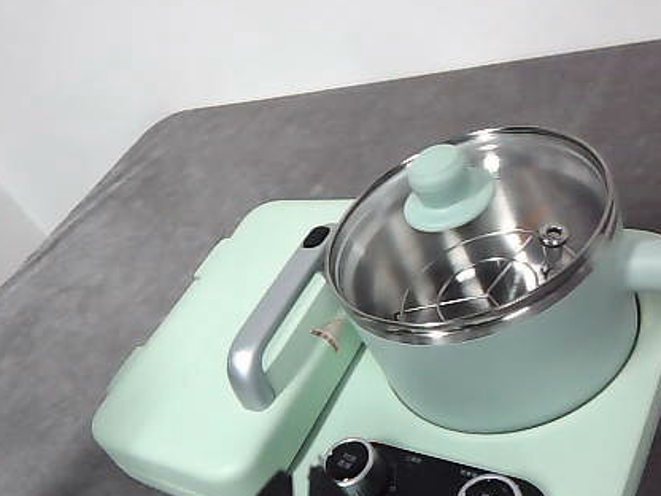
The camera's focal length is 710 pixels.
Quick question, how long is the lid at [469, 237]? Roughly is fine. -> 15 centimeters.
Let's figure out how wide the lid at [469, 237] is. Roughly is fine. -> 10 centimeters.
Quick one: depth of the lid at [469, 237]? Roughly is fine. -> 38 centimeters.
